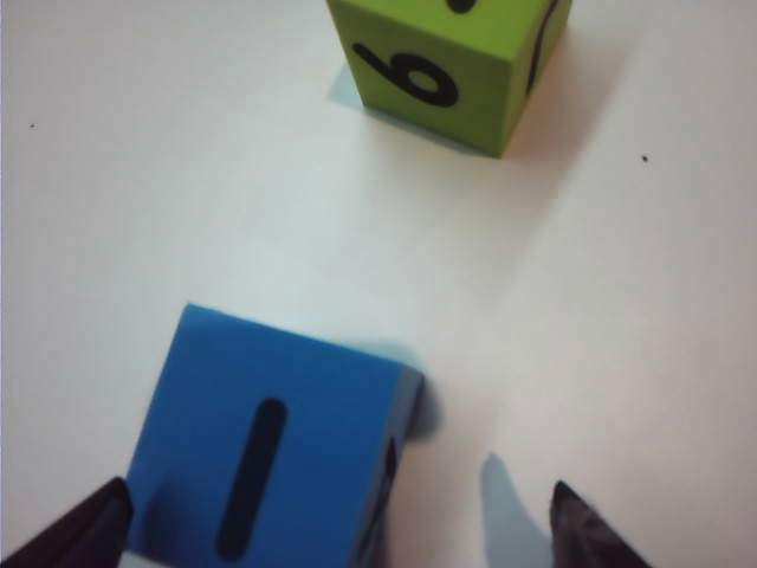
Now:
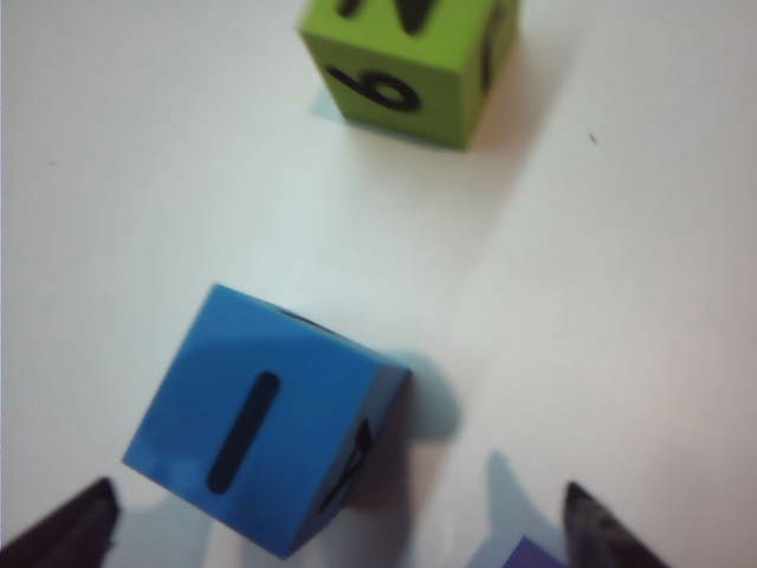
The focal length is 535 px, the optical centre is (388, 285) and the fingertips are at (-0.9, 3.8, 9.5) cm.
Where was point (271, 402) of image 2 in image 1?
[280, 436]
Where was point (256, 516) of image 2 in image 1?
out of view
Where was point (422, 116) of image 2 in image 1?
[457, 113]
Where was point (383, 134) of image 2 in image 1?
[410, 130]
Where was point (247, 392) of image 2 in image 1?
[250, 427]
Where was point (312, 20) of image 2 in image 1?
out of view
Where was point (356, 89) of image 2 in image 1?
[385, 74]
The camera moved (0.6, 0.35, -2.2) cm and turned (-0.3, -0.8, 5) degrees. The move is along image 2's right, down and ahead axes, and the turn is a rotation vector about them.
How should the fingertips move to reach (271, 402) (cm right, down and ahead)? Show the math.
In image 1: (280, 436)
Lens distortion: small
With the camera's turn undone = (280, 436) rotated by (0.3, 0.8, -5) degrees = (301, 441)
Disparity in y = 441 − 402 = 39 px
Pixels from centre = 441 − 285 = 156 px
Depth = (focal length × move down − pixels from centre × move ahead) / disparity = (535 × 0.35 − 156 × (-2.2)) / 39 = (187.25 − (-343.2)) / 39 = 530.45 / 39 = 13.6 cm
Right of the camera = (x − centre x) × depth / focal length = (271 − 388) × 13.6 / 535 = -3.0 cm
Down from the camera = (y − centre y) × depth / focal length = (402 − 285) × 13.6 / 535 = 3.0 cm
Offset = (right, down, depth) − fingertips = (-3.0, 3.0, 13.6) − (-0.9, 3.8, 9.5) = (-2.1, -0.8, 4.1) cm
Would closing now pinch that exact spot? no
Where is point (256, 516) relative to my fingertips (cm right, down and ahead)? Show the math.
In image 1: out of view, so can't triangulate
Depth ≈ 12.6 cm
Right of the camera = (x − centre x) × depth / focal length = (256 − 388) × 12.6 / 535 = -3.1 cm
Down from the camera = (y − centre y) × depth / focal length = (516 − 285) × 12.6 / 535 = 5.4 cm
Offset = (right, down, depth) − fingertips = (-3.1, 5.4, 12.6) − (-0.9, 3.8, 9.5) = (-2.2, 1.6, 3.1) cm
Would closing now pinch that exact spot? no
